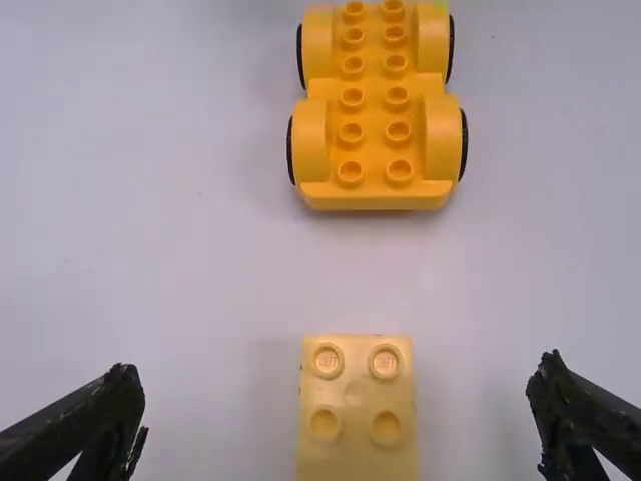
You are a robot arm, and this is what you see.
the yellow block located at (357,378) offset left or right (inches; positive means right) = +0.3
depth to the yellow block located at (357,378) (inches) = 4.2
